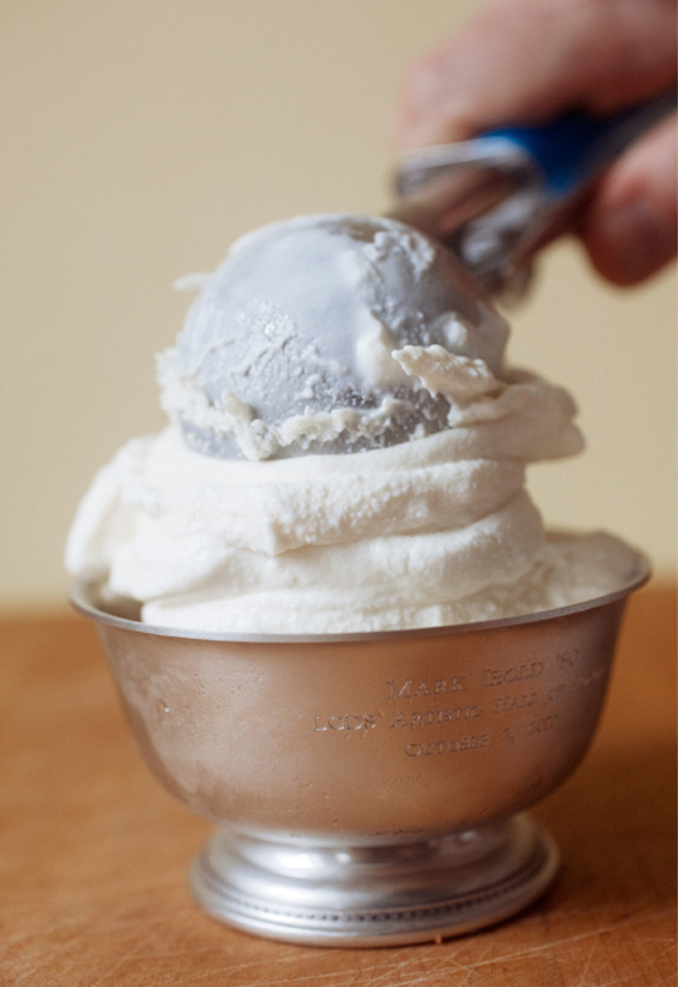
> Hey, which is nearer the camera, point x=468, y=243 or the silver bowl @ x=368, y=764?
the silver bowl @ x=368, y=764
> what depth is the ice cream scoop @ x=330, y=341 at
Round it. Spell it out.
twenty-eight centimetres
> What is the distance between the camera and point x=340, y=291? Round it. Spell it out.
twenty-eight centimetres
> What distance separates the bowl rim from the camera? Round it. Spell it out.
twenty-eight centimetres
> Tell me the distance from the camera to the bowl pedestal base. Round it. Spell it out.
twenty-nine centimetres
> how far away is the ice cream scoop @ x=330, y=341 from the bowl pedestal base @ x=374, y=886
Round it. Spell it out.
ten centimetres
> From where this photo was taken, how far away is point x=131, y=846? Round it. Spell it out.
thirty-four centimetres
